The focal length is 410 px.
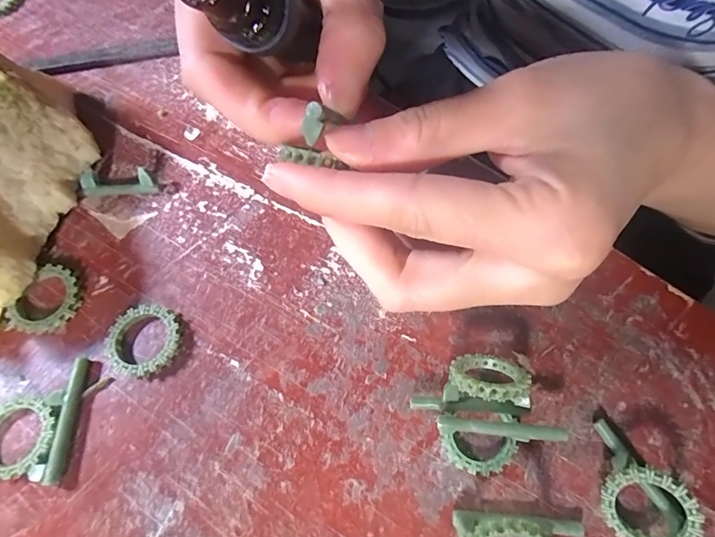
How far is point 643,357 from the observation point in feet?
0.471

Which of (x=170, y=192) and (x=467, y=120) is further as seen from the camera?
(x=170, y=192)

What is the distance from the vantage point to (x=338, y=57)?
0.395 feet

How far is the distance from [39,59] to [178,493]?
0.216 metres

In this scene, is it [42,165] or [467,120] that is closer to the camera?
[467,120]

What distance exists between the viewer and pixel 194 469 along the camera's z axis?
0.479ft

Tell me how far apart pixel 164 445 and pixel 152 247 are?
0.077 m

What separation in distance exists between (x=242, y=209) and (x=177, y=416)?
0.084 meters

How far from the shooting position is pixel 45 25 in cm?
23.2

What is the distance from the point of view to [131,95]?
0.687ft

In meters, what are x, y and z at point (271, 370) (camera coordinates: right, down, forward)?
(-0.031, 0.037, 0.156)

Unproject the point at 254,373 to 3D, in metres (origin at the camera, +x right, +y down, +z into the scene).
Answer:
(-0.037, 0.038, 0.156)

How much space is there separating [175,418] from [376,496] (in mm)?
75

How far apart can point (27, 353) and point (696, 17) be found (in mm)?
288

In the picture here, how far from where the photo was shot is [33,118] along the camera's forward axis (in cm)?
17.1

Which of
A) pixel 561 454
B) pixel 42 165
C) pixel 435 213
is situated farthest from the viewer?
pixel 42 165

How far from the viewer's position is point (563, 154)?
99 mm

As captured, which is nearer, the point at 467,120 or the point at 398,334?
the point at 467,120

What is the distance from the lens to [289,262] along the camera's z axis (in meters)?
0.171

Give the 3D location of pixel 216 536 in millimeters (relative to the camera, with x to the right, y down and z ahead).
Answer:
(-45, 86, 138)

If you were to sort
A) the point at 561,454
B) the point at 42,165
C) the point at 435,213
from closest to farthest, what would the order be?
the point at 435,213 → the point at 561,454 → the point at 42,165

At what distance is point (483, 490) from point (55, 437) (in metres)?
0.145

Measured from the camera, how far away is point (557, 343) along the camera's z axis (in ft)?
0.486
